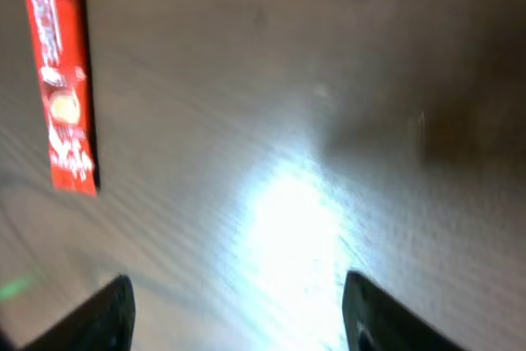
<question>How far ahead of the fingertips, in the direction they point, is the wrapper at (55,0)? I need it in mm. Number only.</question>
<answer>125</answer>
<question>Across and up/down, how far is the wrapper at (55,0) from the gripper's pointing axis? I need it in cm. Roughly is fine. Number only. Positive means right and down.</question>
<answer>(-9, -8)</answer>
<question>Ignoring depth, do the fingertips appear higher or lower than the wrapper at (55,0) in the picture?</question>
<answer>lower</answer>
